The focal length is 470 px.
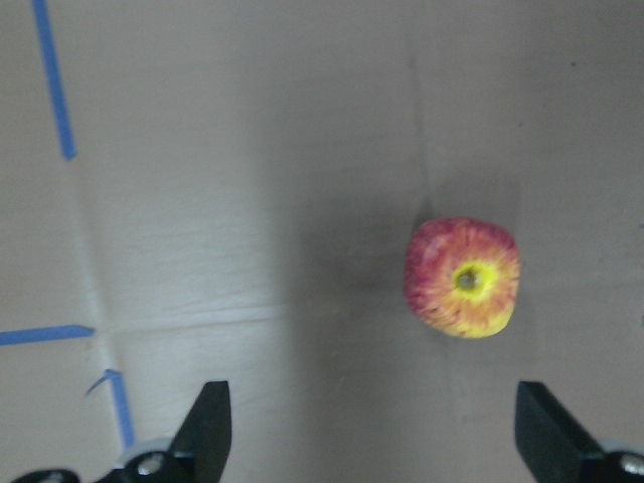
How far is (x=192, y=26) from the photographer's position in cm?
29.2

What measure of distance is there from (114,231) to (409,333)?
21.1 cm

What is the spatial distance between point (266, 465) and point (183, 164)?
0.725ft

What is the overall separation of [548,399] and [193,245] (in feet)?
0.806

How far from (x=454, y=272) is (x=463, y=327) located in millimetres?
32

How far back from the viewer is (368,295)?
318 millimetres

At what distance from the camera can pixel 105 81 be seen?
0.983ft

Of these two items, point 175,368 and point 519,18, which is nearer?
point 519,18

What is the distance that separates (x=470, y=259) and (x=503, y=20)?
0.498 ft

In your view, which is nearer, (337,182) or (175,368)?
(337,182)

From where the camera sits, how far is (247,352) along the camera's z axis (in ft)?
1.074

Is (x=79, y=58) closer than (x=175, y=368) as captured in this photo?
Yes

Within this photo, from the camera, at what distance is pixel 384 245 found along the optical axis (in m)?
0.312

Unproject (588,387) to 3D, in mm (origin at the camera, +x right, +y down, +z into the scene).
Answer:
(178, 102, 325)

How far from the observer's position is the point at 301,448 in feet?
1.108

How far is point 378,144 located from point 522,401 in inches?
7.86

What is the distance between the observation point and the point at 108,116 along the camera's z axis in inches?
11.94

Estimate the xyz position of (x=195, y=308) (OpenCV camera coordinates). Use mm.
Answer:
(-93, 46, 323)

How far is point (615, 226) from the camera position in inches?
12.02

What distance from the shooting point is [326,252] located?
0.314m

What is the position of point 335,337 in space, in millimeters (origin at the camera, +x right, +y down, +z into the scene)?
(3, 66, 323)
